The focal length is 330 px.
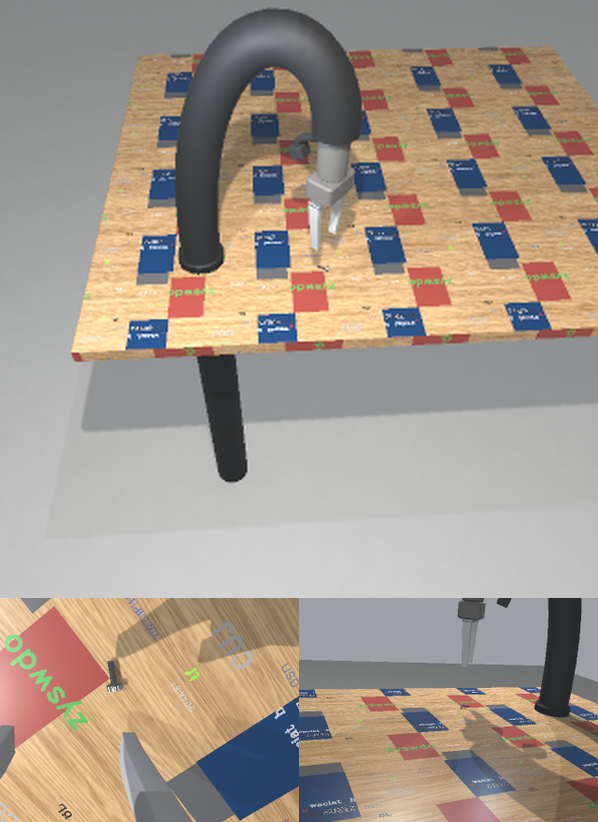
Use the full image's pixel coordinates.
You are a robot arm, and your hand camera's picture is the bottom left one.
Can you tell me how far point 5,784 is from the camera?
10.22 inches

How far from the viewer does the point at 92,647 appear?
23.8 cm

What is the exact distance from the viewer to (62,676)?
0.790ft

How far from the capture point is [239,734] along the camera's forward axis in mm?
275

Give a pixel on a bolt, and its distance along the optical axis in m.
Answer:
(113, 678), 0.239 m

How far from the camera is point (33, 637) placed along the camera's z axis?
0.753 feet

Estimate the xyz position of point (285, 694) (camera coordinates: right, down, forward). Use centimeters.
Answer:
(9.9, -1.2, 27.0)

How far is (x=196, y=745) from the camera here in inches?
10.73

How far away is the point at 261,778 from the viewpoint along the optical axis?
0.289 metres

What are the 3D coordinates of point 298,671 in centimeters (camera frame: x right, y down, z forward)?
(10.7, -2.8, 26.6)

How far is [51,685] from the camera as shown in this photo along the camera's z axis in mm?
241
